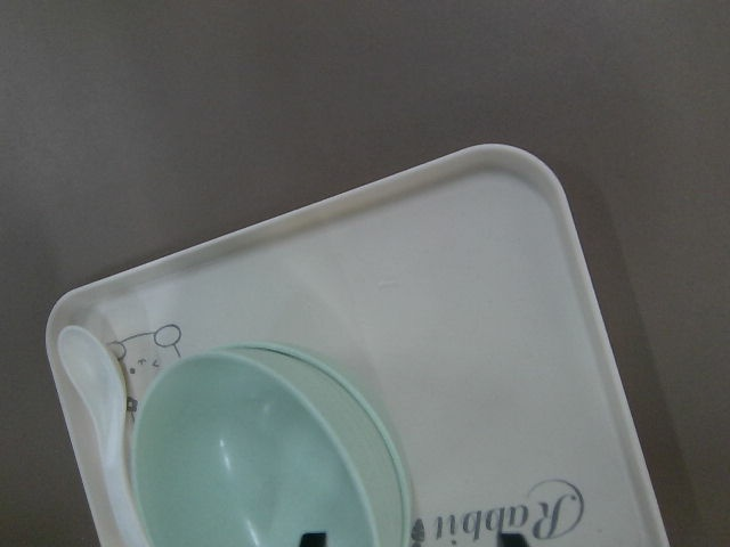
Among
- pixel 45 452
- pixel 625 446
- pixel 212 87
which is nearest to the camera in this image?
pixel 625 446

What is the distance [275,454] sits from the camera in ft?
0.896

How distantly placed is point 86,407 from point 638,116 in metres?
0.336

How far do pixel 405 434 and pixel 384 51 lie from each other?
0.627 ft

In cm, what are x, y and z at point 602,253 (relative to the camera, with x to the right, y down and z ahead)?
(10.5, -0.8, 23.5)

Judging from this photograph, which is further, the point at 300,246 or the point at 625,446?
the point at 300,246

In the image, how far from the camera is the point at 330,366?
0.270 m

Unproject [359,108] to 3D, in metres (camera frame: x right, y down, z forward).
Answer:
(-0.003, -0.082, 0.265)

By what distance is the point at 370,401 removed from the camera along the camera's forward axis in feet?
0.888

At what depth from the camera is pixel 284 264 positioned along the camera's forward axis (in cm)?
28.1

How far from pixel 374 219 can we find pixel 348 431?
4.13 inches

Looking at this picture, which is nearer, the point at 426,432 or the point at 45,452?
the point at 426,432

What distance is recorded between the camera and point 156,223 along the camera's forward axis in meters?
0.306

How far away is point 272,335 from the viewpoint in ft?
0.940

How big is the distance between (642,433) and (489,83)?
0.173m

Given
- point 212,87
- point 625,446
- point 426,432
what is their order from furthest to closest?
point 212,87
point 426,432
point 625,446

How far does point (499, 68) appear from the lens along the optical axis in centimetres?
24.3

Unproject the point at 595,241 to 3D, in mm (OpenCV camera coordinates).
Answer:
(102, -14, 235)

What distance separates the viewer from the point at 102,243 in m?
0.319

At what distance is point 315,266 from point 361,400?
73mm

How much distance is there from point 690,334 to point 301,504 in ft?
0.664

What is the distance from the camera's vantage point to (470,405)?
0.255 meters

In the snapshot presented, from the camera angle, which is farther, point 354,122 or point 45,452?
point 45,452
